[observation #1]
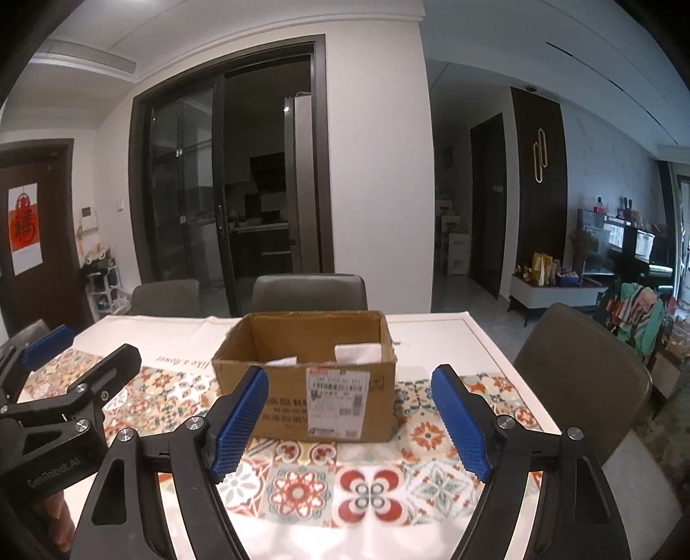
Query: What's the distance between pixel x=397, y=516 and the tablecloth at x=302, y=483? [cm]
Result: 12.8
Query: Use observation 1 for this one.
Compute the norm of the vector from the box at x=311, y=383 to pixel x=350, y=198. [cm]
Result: 126.7
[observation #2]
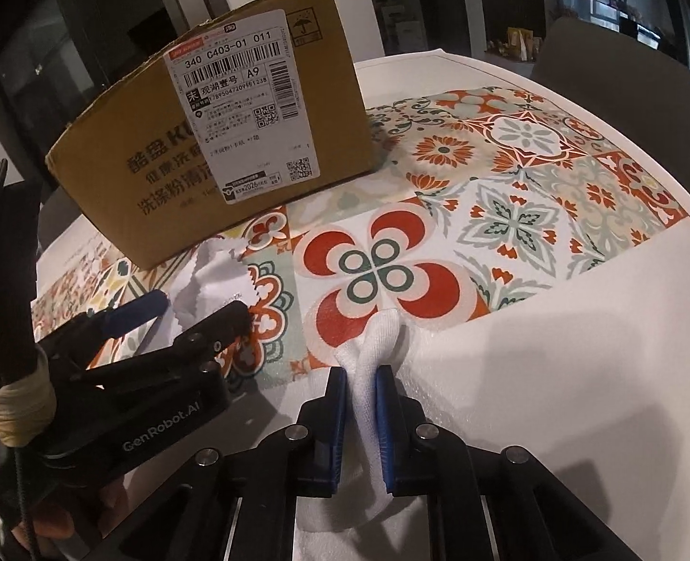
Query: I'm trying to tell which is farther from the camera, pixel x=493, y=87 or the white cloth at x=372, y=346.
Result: pixel x=493, y=87
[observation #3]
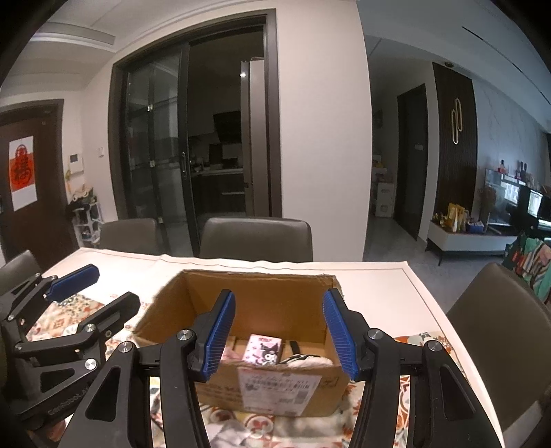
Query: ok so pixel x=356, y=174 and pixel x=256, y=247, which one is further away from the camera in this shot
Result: pixel x=356, y=174
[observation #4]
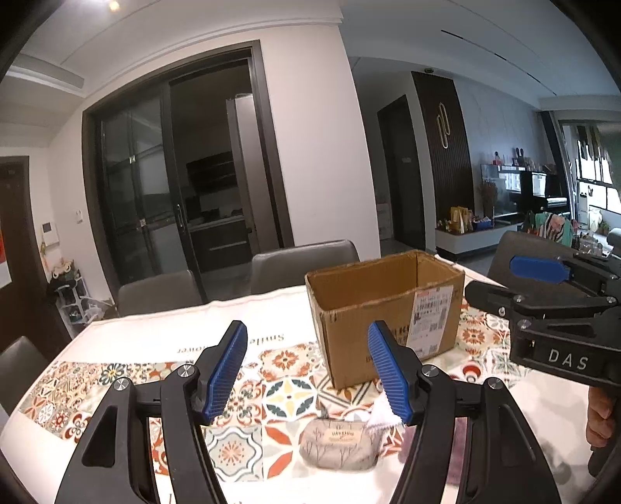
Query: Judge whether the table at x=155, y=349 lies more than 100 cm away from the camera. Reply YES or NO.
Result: NO
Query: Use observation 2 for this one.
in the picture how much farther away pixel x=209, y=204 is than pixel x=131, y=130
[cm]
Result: 6.4
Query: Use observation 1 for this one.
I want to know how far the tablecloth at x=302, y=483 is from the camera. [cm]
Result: 27.9
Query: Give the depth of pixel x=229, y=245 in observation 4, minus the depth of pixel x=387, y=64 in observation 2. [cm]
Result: 289.8
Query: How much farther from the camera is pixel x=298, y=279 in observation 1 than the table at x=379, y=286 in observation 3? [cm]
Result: 31.8
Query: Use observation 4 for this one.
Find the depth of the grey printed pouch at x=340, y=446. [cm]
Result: 21.7
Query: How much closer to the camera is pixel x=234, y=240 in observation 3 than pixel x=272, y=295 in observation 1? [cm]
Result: 13.6
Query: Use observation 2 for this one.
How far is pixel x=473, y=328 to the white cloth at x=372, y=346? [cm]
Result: 4.8
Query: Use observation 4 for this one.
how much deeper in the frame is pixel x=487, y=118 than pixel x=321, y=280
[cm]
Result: 165.9
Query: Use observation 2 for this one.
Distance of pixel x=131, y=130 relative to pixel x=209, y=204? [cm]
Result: 8.4
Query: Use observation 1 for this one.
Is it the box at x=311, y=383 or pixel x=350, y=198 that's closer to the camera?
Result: box at x=311, y=383
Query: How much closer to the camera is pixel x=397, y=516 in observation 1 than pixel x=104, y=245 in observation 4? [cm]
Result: 114.8
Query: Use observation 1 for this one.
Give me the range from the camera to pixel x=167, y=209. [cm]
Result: 154.2
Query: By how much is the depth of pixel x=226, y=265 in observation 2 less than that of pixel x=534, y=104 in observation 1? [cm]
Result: 140.1
